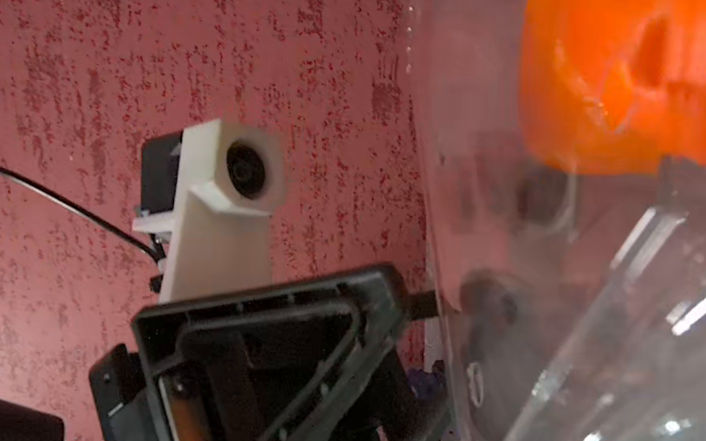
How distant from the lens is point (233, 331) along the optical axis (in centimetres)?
19.1

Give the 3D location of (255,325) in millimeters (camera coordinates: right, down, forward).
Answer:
(-27, 30, 189)

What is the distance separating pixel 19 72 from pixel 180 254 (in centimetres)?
45.7

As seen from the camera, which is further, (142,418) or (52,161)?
(52,161)

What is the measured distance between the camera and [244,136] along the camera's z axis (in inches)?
10.15

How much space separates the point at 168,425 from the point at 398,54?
1.722 feet

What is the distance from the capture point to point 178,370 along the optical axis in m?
0.190

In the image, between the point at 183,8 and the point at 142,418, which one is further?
the point at 183,8

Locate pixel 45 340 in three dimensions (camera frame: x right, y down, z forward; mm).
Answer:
(-276, 110, 637)

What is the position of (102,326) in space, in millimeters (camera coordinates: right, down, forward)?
(-230, 99, 641)

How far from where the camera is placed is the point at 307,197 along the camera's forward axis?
65.4 centimetres

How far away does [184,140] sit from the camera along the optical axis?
0.257m

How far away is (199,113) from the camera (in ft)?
2.079

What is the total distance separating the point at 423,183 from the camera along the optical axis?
0.613m

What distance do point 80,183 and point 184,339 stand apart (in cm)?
47.9

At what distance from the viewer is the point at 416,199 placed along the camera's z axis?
668 mm

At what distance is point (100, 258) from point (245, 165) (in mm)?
427

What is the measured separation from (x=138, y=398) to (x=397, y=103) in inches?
19.70

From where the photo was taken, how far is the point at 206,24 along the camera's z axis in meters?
0.625

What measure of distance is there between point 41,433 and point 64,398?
43.4 centimetres
